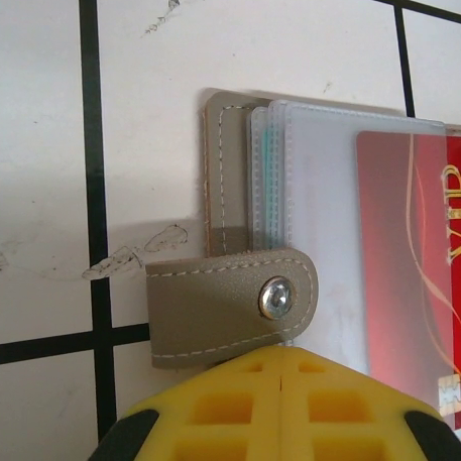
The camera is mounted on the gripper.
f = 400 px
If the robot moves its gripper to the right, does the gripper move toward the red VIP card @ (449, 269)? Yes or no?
Yes.
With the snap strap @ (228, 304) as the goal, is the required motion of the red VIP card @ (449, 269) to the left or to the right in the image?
Left.
